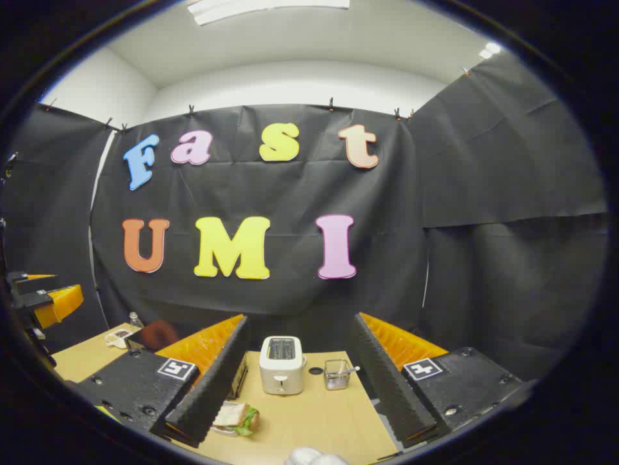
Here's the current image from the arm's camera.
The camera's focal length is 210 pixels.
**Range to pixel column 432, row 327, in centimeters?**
The depth is 73.1cm.

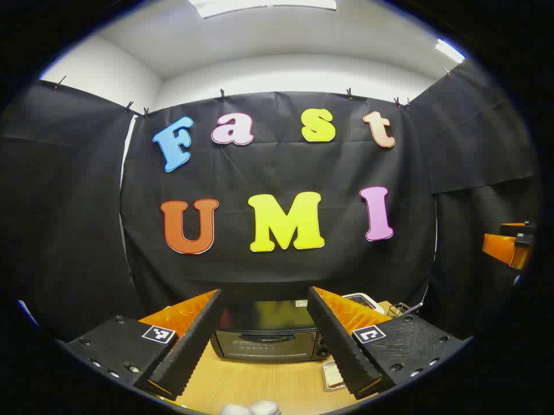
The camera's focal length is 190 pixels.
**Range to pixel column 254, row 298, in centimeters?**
The depth is 73.4cm.

